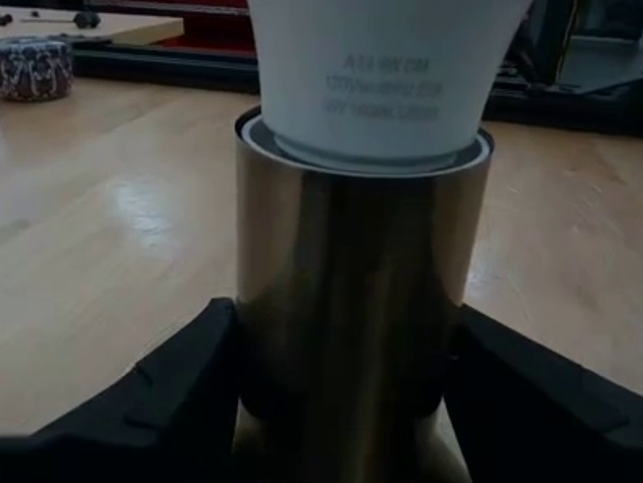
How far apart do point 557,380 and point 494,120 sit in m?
0.349

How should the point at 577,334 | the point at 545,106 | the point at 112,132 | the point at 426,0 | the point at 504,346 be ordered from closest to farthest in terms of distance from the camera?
1. the point at 426,0
2. the point at 504,346
3. the point at 577,334
4. the point at 112,132
5. the point at 545,106

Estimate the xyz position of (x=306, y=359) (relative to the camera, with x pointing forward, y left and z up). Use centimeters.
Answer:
(8.7, 0.3, -1.9)

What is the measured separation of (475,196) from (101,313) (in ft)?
0.410

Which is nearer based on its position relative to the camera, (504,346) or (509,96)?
(504,346)

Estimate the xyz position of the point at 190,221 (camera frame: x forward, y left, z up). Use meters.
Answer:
(0.219, 0.056, 0.009)

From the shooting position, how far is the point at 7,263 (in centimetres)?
18.1

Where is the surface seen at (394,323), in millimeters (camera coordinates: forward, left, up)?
(83, -11, -13)

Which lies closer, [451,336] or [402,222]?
[402,222]

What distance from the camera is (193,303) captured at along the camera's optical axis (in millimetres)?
167

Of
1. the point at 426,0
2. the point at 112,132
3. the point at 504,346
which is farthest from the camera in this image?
the point at 112,132

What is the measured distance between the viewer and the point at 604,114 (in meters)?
0.371

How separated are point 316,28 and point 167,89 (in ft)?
1.272

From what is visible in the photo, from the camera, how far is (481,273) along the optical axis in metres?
0.199

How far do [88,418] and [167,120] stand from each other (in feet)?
1.029

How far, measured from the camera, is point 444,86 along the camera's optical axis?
67mm

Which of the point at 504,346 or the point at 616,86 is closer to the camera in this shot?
the point at 504,346

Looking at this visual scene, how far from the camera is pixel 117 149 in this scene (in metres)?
0.289

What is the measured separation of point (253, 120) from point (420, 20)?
0.032m

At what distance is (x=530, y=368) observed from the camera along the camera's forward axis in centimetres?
7.6

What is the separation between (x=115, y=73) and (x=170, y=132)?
15.9 centimetres

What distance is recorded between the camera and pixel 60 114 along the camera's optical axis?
341 mm

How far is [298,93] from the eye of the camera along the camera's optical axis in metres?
0.070
